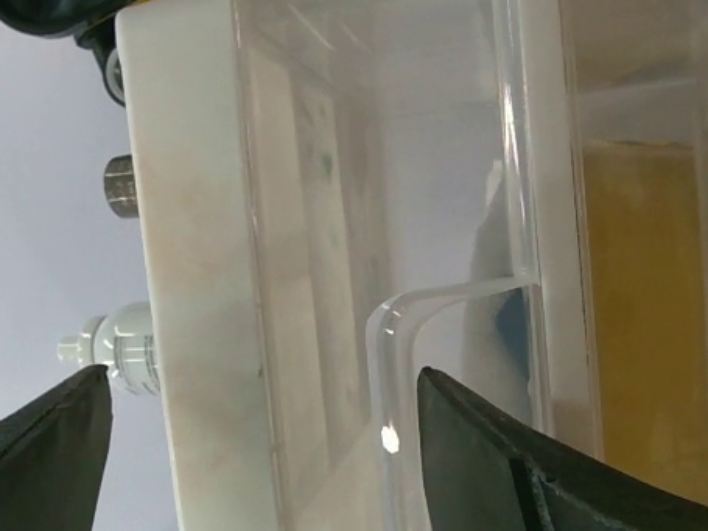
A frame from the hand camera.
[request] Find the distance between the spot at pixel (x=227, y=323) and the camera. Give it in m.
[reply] 0.135 metres
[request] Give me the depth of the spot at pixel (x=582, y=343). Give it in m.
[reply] 0.134 metres
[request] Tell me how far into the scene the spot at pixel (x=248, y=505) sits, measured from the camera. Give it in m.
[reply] 0.136 metres
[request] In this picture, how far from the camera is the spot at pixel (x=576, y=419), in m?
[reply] 0.133 metres
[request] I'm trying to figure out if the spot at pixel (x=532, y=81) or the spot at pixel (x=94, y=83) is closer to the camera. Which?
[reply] the spot at pixel (x=532, y=81)
